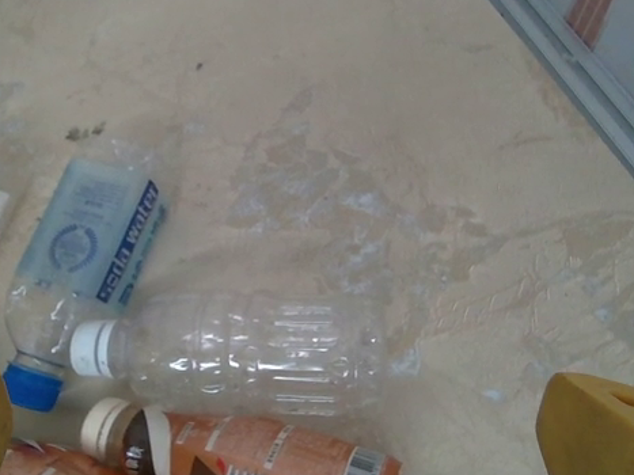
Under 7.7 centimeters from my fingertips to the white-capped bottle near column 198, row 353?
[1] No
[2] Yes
1

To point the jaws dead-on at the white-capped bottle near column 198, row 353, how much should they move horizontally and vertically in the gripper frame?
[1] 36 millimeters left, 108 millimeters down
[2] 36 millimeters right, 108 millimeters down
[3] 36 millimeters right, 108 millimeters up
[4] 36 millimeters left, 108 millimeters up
1

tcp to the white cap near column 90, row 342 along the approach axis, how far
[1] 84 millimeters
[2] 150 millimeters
2

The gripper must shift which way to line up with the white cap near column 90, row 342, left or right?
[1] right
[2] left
2

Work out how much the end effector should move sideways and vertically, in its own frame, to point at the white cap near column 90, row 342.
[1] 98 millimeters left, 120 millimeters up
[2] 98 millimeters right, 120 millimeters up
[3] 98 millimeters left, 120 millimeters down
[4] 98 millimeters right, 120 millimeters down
3

